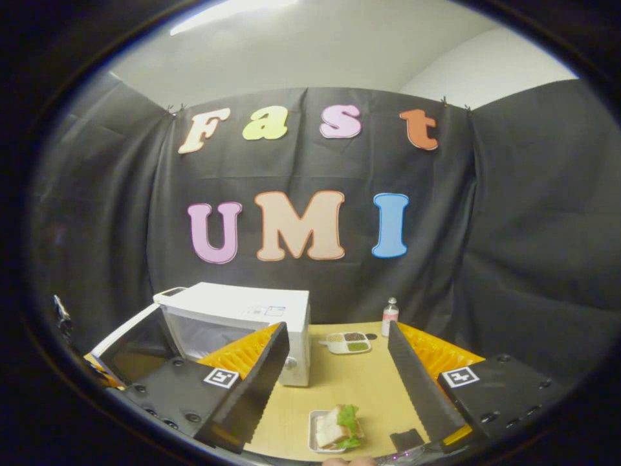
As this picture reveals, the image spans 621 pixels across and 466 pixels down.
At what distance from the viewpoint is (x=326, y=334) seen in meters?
0.737

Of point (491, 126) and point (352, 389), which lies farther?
point (491, 126)

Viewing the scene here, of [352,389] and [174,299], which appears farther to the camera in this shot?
[174,299]

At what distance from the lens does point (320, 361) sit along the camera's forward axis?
55.6 centimetres

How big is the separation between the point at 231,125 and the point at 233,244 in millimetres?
647

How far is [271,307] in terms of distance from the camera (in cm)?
51.2

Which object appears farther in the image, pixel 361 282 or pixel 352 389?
pixel 361 282

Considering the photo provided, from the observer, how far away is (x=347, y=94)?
2.712 ft

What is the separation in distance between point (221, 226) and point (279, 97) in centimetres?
77.5

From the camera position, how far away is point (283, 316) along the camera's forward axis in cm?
45.8

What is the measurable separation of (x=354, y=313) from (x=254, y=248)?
0.533 metres

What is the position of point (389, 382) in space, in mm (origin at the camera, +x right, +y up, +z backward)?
(201, -485, -413)

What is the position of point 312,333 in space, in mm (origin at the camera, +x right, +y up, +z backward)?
(-7, -458, -749)

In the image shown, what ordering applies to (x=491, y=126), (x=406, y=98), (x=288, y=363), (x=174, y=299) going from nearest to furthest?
(x=288, y=363), (x=174, y=299), (x=491, y=126), (x=406, y=98)

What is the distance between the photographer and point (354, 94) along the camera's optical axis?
822 millimetres

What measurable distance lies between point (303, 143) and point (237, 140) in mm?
320

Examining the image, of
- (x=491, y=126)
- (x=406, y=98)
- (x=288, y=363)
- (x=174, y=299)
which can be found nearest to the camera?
(x=288, y=363)

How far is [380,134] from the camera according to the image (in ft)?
2.631

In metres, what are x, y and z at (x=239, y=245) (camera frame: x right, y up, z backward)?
(-0.306, -0.059, -0.848)

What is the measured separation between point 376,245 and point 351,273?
0.548 ft

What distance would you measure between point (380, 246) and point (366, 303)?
29.4 centimetres

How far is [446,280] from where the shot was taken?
2.640 feet

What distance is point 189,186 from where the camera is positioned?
0.847m
